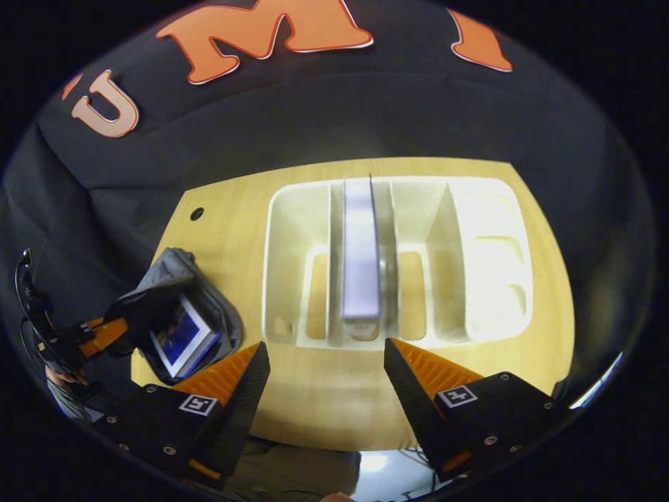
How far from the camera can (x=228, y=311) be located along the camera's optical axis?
1.327 feet

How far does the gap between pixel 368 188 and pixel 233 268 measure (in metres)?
0.39

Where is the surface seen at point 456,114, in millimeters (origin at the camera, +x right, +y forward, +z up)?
(280, 354, 345)

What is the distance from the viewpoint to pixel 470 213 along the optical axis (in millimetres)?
244

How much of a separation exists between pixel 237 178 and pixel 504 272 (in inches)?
29.26

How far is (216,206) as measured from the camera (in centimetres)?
60.8

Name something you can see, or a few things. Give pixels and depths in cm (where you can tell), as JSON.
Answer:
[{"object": "bookshelf", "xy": [489, 265], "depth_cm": 22.1}, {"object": "schoolbag", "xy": [168, 279]}, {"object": "blue book", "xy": [182, 338], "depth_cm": 33.3}, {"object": "upright book", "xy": [359, 258], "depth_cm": 17.2}]

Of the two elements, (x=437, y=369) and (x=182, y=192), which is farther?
(x=182, y=192)

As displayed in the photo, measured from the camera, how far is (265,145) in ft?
1.65

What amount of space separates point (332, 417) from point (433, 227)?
0.39m

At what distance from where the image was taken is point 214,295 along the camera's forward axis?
42.4cm

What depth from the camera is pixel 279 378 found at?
0.32 m

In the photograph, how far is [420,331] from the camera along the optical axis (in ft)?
1.07

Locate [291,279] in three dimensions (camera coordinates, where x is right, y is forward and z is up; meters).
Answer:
(-0.070, 0.356, -0.054)

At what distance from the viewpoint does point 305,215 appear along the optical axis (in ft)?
1.15

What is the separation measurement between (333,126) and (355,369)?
0.56 metres

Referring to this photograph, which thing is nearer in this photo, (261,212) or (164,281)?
(164,281)
